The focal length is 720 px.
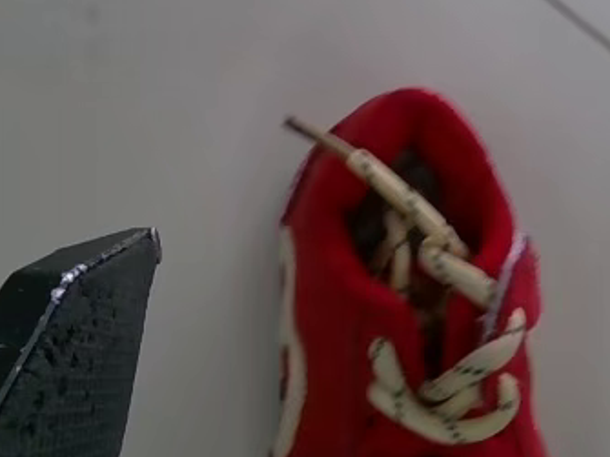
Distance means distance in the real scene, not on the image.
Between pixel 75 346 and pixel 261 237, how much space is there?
0.131 metres

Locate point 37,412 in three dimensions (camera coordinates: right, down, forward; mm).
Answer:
(-24, 17, 67)

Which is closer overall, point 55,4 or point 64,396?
point 64,396

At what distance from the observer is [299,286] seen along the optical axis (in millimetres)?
181

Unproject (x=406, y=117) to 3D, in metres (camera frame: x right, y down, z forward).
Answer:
(0.025, -0.027, 0.174)

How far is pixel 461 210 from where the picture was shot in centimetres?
17.0

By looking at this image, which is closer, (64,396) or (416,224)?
(64,396)

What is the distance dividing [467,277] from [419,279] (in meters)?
0.015

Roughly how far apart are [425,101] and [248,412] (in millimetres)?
94

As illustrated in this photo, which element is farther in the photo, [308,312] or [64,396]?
[308,312]

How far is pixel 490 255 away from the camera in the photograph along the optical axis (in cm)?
16.1

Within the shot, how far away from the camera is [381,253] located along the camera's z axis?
16.7 centimetres

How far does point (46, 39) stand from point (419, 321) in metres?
0.134

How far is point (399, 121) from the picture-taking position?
0.570 ft

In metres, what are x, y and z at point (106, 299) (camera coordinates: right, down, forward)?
(-0.022, 0.008, 0.083)

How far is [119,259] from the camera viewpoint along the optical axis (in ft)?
0.289

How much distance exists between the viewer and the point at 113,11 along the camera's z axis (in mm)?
214

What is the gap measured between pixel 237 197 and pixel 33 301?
136 mm

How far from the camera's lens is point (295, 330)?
0.181 meters

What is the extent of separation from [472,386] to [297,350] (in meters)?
0.046

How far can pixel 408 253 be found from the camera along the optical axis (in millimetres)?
164
